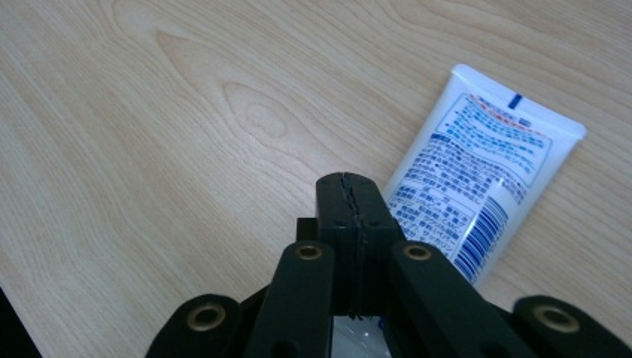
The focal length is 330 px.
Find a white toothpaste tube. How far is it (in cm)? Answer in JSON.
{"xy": [492, 145], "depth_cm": 12.9}
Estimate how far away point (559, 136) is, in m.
0.138
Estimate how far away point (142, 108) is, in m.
0.163
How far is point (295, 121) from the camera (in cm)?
15.5
